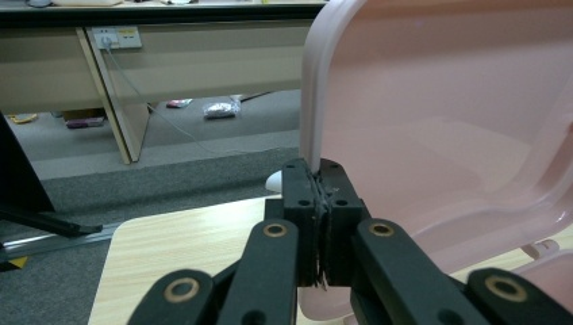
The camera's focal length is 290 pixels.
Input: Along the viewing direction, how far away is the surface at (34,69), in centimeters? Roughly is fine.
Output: 123 cm
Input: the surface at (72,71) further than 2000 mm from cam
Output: no
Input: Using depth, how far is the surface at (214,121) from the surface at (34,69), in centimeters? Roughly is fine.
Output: 95 cm
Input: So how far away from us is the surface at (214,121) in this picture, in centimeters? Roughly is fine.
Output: 198 cm
